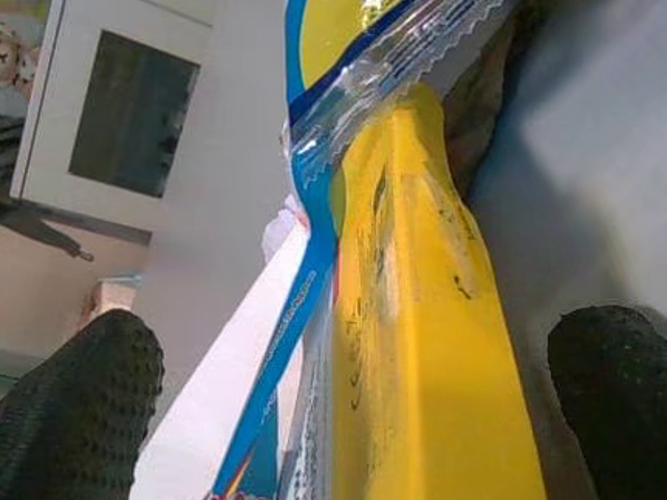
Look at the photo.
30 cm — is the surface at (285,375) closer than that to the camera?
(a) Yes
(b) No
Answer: (a)
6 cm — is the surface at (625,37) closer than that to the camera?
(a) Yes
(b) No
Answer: (b)
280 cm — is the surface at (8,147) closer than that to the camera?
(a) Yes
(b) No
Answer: (a)
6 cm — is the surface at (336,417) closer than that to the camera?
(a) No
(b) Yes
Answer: (a)
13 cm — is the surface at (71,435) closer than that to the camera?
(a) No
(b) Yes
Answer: (b)
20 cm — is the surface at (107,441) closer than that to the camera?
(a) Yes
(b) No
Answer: (a)
